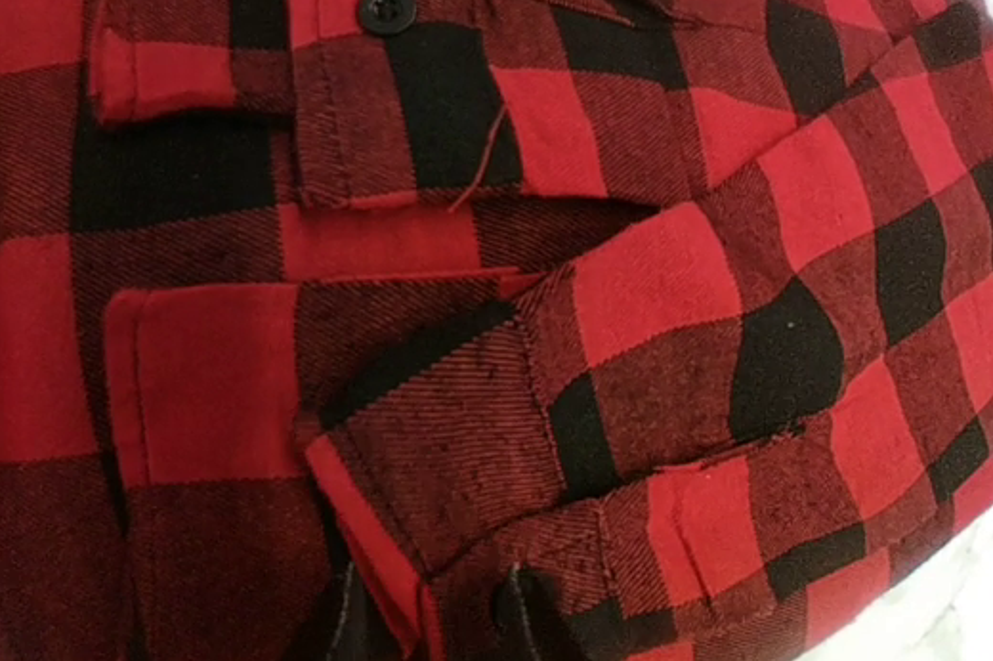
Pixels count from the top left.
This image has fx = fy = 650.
Question: Quick one: in the hand's frame, is the sleeve located at (757,388) up or down from the tool line, and how far?
Answer: up: 0.005 meters

Question: What is the distance between the camera and the sleeve located at (757,388)?
(A) 0.030 meters
(B) 0.064 meters
(C) 0.136 meters
Answer: C

Question: Which side of the fingers is the cloth located at (443,203) on, and how far over?
Answer: right: 0.002 meters

Question: how far do the fingers have to go forward to get to the cloth located at (443,203)
(A) 0.108 meters
(B) 0.220 meters
(C) 0.053 meters
Answer: C

